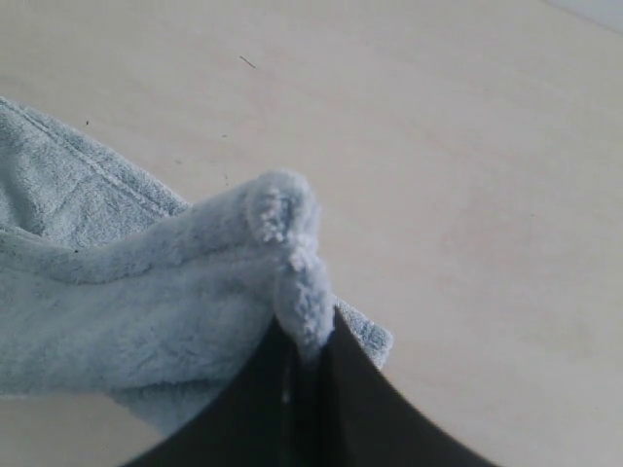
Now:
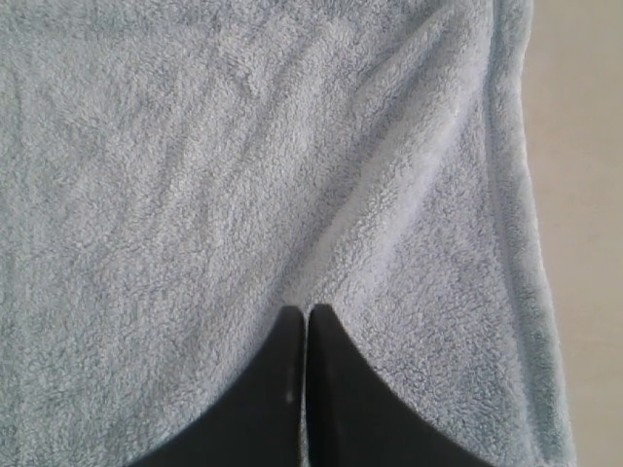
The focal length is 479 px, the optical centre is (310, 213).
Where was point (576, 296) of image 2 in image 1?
[458, 358]
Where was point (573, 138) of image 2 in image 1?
[472, 257]
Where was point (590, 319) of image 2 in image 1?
[464, 376]
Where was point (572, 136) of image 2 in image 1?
[472, 255]
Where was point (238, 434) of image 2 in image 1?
on the gripper
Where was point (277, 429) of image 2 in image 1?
on the gripper
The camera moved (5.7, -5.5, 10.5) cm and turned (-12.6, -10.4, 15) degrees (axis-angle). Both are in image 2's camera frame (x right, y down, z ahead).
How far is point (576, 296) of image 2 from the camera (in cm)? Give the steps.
In image 1: (458, 358)
Lens distortion: small
Corrected for the turn = (458, 358) rotated by (12.6, 10.4, -15) degrees = (574, 200)
Parallax in y = 200 - 296 = -96 px
Pixels from centre = 200 - 213 = -13 px
Depth = (focal length * move down - pixels from centre * move ahead) / parallax = (479 * (-5.5) - (-13) * 10.5) / (-96) = (-2634.5 - (-136.5)) / (-96) = -2498 / (-96) = 26.0 cm
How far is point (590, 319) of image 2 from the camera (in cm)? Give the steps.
In image 1: (464, 376)
Lens distortion: small
Corrected for the turn = (464, 376) rotated by (12.6, 10.4, -15) degrees = (584, 216)
Parallax in y = 216 - 319 = -103 px
Pixels from centre = 216 - 213 = 3 px
Depth = (focal length * move down - pixels from centre * move ahead) / parallax = (479 * (-5.5) - 3 * 10.5) / (-103) = (-2634.5 - 31.5) / (-103) = -2666 / (-103) = 25.9 cm
